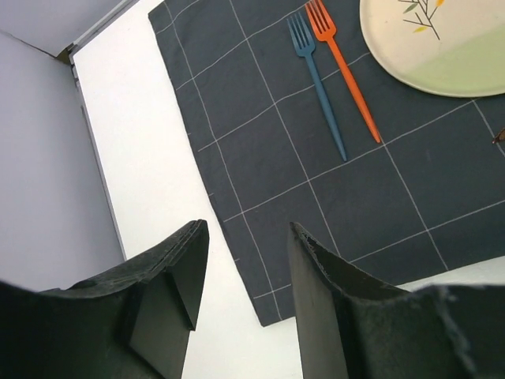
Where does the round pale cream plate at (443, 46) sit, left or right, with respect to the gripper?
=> right
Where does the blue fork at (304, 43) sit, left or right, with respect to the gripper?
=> right
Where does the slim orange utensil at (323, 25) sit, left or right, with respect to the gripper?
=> right
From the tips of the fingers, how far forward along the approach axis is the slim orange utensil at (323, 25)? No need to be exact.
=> 11 inches
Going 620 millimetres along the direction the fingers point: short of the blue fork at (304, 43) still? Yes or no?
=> no
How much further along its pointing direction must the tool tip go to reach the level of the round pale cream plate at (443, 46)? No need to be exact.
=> 9 inches
